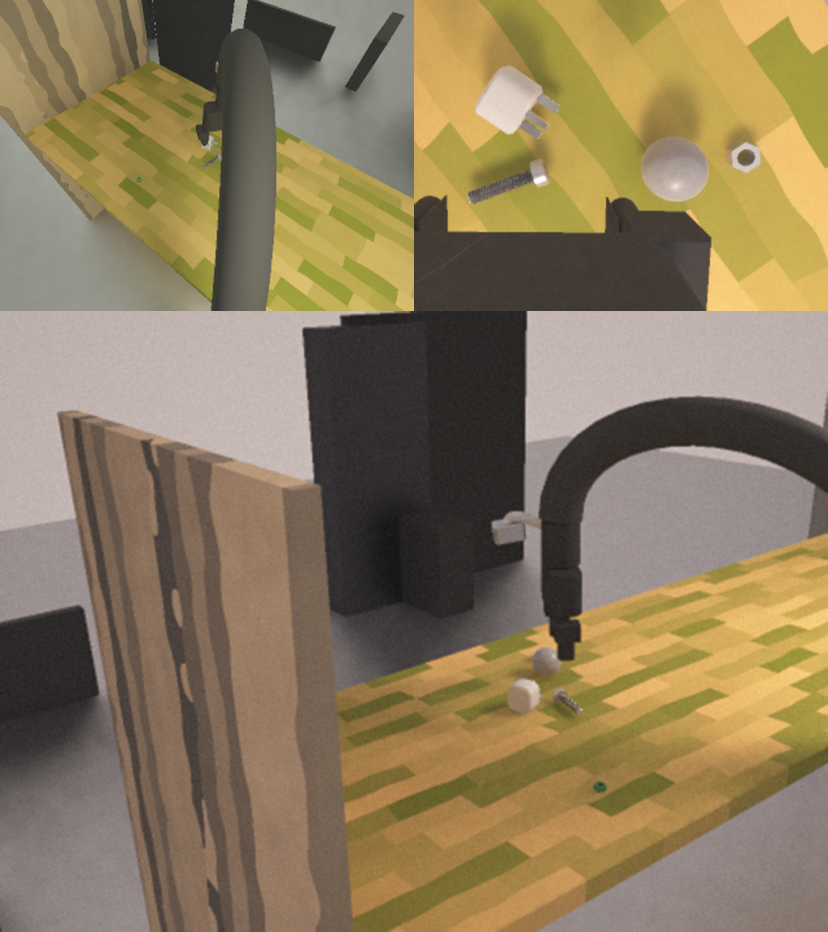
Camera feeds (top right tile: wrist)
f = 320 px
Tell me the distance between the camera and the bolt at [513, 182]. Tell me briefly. Depth: 8.5 inches.
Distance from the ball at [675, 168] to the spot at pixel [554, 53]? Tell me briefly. Roughly 4.4 inches.
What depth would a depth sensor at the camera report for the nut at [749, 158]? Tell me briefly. Close to 9.8 inches.
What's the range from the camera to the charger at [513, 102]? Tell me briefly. 7.0 inches from the camera.
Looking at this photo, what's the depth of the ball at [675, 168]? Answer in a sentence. That's 8.0 inches.
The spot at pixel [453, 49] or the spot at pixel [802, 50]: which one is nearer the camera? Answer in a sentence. That would be the spot at pixel [453, 49].
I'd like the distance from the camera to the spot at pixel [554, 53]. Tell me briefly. Maybe 8.3 inches.
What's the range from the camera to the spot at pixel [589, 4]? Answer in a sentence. The depth is 8.2 inches.
